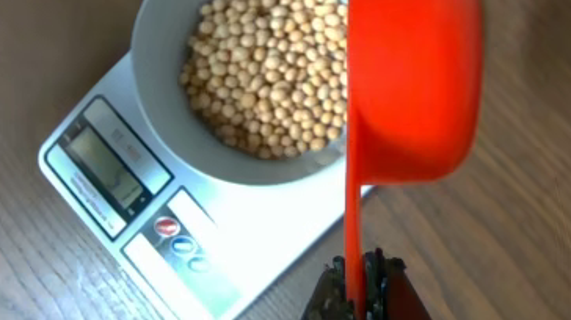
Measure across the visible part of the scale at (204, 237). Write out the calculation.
Real size ≈ 15.1 cm
Edges: (101, 80), (283, 270)
Size in pixels = √((283 - 101)² + (270 - 80)²) = 263 px
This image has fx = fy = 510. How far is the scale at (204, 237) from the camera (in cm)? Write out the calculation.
Depth = focal length · real size / size in pixels = 510 · 15.1 / 263 = 29.3 cm
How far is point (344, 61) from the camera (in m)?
0.256
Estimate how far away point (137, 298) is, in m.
0.303
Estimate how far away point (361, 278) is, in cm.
8.5
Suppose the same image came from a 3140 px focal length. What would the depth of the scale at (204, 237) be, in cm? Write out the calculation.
Depth = focal length · real size / size in pixels = 3140 · 15.1 / 263 = 180.3 cm
